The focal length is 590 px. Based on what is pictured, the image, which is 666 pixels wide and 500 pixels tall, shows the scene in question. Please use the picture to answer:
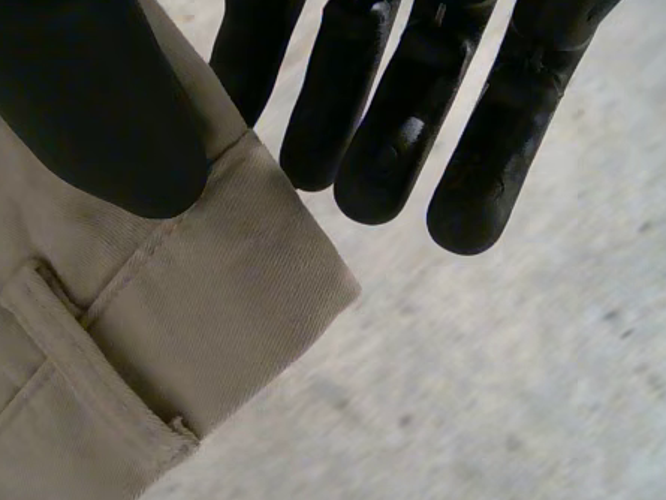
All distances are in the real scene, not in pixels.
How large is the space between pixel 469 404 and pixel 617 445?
0.500 feet

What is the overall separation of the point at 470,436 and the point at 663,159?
442 millimetres

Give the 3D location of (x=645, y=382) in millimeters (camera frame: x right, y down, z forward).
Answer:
(324, 138, 640)

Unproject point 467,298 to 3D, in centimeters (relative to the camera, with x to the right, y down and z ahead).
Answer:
(14.2, 5.1, 64.1)

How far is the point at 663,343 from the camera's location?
2.167 ft

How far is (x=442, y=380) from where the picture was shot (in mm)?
600

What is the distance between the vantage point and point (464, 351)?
2.024 ft

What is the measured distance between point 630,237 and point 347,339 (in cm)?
36.2

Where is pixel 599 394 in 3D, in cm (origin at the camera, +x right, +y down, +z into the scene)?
(27.0, 14.7, 62.4)

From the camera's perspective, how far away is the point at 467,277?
650mm

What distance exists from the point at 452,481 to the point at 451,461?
0.056 ft

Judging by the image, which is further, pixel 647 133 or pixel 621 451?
pixel 647 133

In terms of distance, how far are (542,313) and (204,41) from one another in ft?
1.661

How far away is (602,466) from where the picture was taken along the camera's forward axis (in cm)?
59.5

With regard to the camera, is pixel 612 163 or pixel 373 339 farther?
pixel 612 163

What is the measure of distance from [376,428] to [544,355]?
0.196 meters

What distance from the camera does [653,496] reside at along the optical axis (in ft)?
1.951

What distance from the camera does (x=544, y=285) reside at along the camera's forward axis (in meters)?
0.663

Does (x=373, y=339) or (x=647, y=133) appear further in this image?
(x=647, y=133)

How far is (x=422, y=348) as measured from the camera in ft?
1.999

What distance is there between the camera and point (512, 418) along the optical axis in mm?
597
